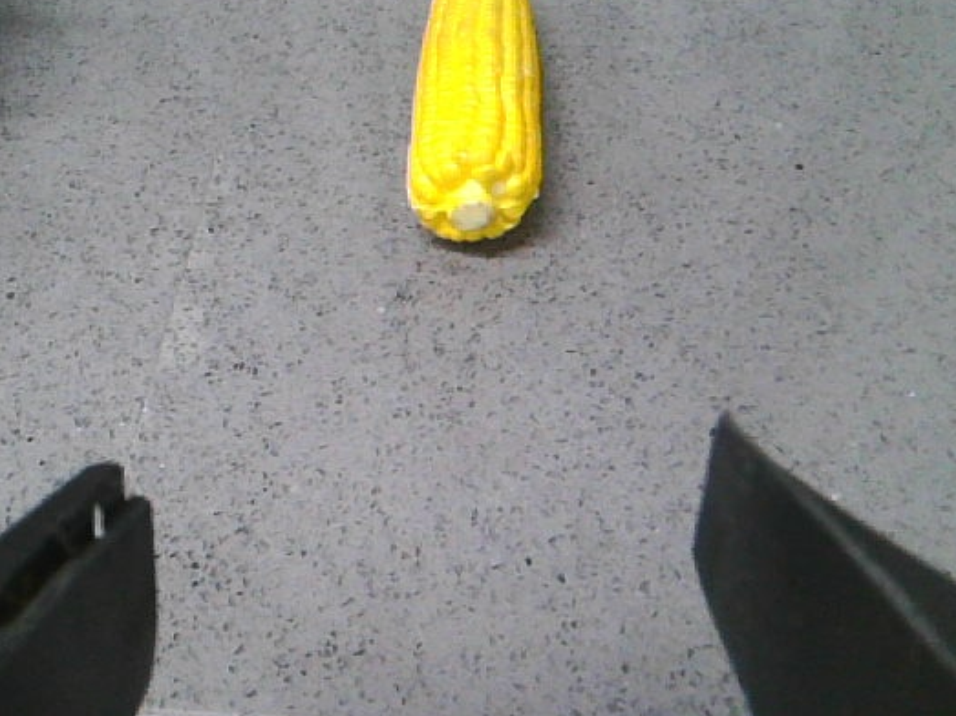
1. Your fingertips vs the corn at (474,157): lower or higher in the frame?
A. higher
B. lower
B
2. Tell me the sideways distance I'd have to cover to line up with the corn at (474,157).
right: 2.0 centimetres
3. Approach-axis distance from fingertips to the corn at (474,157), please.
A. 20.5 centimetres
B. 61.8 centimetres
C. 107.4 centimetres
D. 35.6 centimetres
A
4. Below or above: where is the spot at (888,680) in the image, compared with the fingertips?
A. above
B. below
B
